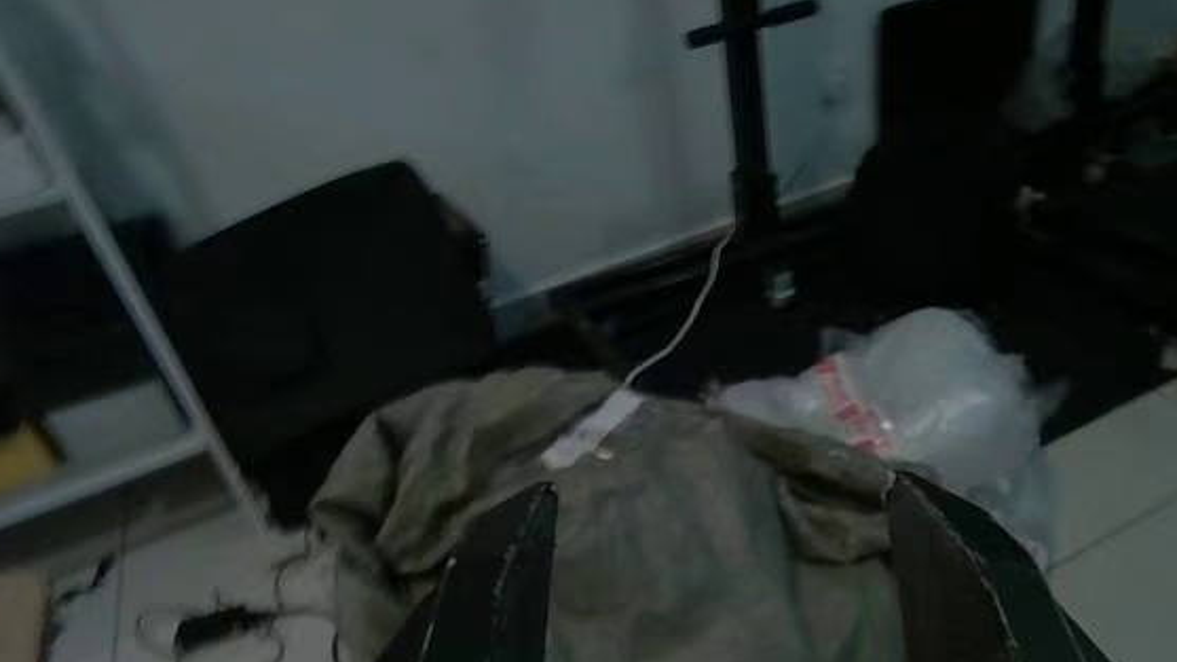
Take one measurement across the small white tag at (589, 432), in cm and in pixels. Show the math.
Actual span ≈ 10.3 cm
Edge pixels: (548, 468), (634, 394)
Span in pixels = √((634 − 548)² + (468 − 394)²) = 113 px
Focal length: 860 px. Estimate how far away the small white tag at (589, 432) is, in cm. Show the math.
Distance = focal length × actual span ÷ span in pixels = 860 × 10.3 ÷ 113 = 78.4 cm
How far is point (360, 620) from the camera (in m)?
0.678
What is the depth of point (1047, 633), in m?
0.077
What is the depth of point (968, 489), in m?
1.055
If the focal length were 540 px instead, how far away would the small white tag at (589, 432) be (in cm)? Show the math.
Distance = focal length × actual span ÷ span in pixels = 540 × 10.3 ÷ 113 = 49.2 cm
